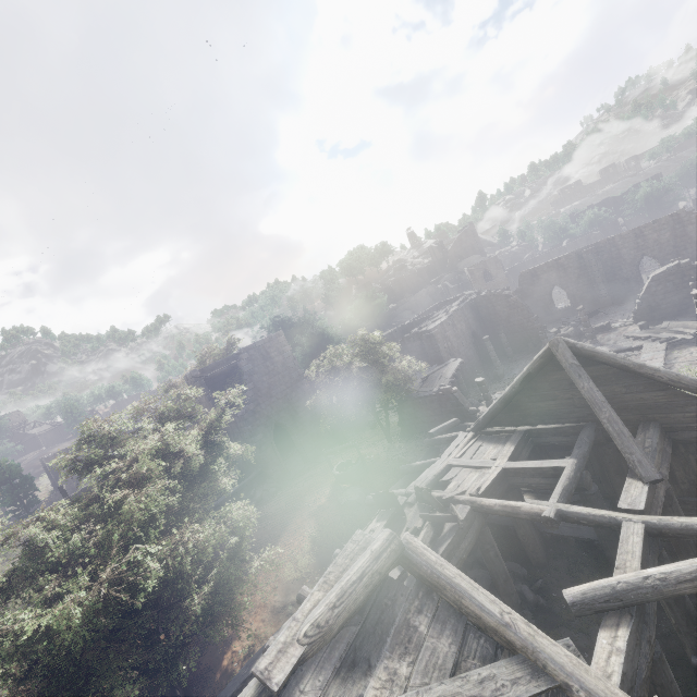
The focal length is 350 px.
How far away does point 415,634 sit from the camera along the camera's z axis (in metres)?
4.54

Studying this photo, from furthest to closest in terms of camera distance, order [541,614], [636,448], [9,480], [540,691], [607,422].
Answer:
1. [9,480]
2. [541,614]
3. [607,422]
4. [636,448]
5. [540,691]

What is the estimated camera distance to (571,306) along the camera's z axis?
40.5m

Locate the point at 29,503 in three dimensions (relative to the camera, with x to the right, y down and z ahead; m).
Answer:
(-29.08, 14.17, 31.81)

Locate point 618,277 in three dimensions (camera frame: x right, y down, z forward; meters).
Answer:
(28.50, -7.54, 36.84)

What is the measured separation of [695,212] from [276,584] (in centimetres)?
4442

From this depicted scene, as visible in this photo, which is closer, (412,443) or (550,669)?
(550,669)

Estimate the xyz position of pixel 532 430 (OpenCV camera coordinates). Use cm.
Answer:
(694, 311, 1318)

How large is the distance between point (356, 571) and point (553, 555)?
10.9 m

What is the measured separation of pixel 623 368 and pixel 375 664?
10.6 m

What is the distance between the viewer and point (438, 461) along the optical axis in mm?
13812

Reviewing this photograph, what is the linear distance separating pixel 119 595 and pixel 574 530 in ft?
42.9

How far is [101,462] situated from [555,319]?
45474mm

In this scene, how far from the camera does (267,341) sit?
26062 mm

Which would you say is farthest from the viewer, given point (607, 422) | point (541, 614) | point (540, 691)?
point (541, 614)

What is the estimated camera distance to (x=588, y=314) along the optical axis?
118 ft

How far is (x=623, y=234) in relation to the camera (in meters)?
35.3

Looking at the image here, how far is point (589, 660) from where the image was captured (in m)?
9.23

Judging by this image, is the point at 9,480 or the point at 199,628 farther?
the point at 9,480

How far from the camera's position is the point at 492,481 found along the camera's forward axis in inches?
441

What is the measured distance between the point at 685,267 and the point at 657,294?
8.25 ft

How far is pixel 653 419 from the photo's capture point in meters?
10.5

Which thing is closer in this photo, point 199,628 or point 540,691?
point 540,691
